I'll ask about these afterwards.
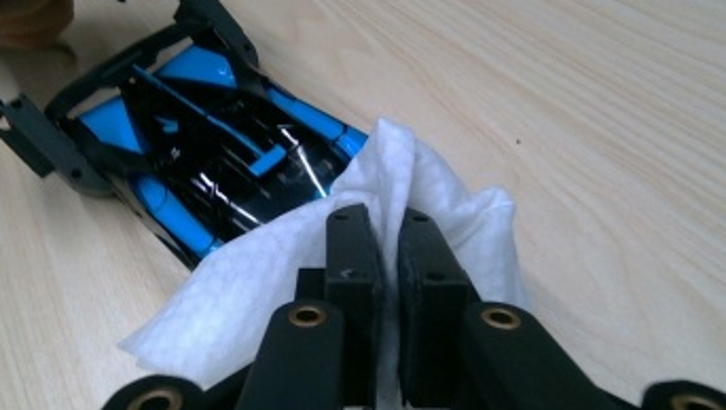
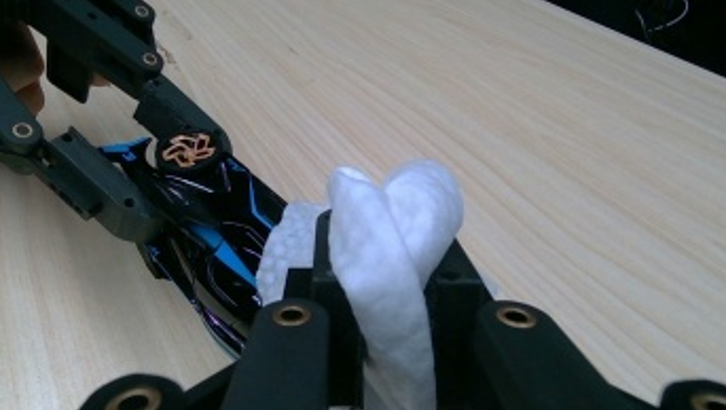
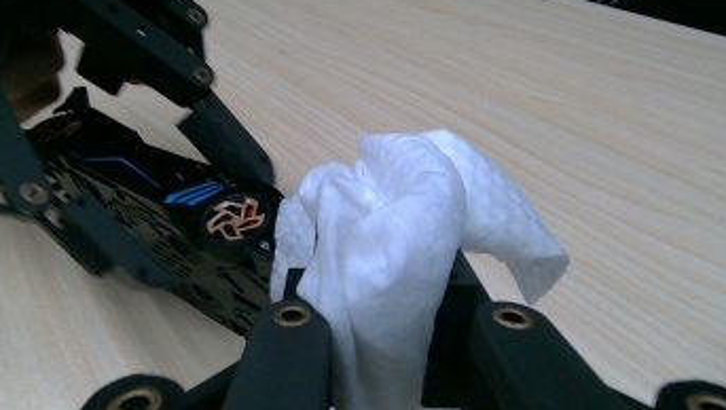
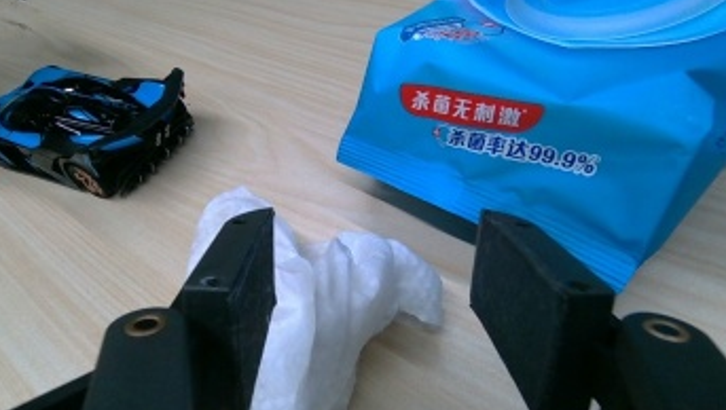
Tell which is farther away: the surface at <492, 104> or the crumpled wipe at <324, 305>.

The surface at <492, 104>

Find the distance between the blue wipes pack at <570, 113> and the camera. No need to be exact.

13 cm

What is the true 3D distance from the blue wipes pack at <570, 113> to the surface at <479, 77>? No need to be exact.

3 cm

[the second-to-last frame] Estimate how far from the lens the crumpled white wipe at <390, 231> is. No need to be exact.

8 cm

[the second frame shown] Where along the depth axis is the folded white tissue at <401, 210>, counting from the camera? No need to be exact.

9 cm

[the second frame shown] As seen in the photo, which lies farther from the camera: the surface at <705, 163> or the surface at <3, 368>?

The surface at <705, 163>

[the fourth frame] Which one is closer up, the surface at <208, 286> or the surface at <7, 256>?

The surface at <208, 286>

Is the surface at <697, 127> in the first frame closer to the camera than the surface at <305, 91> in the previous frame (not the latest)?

Yes

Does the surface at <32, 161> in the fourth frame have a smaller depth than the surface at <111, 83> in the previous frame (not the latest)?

No

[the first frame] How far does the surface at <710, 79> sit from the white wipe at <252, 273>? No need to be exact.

19 cm

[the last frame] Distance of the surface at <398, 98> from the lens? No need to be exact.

16 cm

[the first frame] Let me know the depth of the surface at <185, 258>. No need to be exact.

13 cm

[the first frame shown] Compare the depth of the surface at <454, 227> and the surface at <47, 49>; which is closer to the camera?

The surface at <454, 227>

